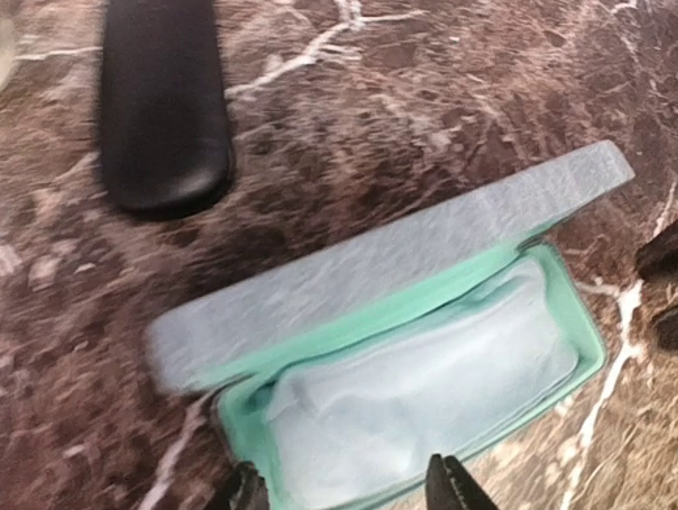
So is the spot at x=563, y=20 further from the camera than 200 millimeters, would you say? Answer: Yes.
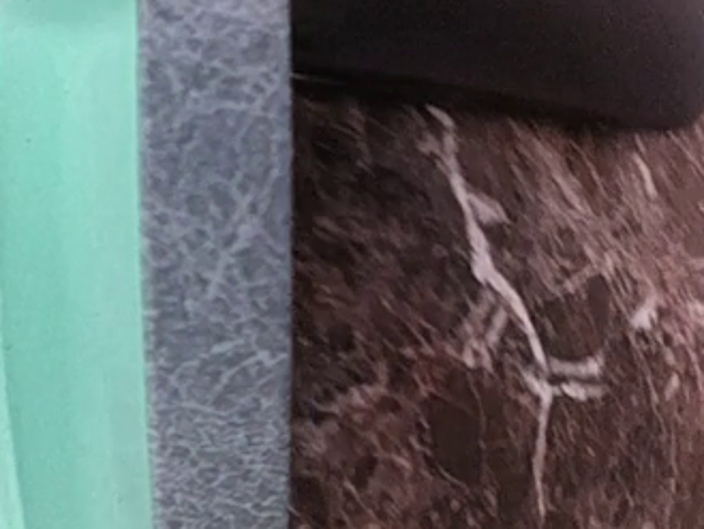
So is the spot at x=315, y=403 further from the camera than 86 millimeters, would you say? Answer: Yes.
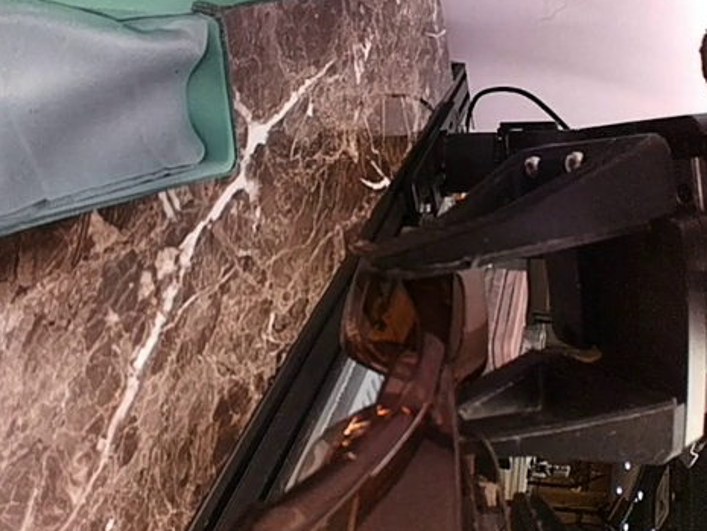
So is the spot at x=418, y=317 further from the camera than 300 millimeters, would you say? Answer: No.
